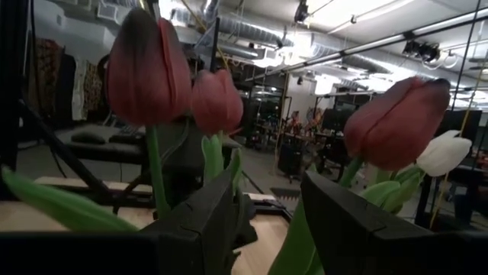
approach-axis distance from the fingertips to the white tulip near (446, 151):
12.3 centimetres
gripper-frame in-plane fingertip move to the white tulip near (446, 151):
18.2 centimetres to the right, 4.0 centimetres down
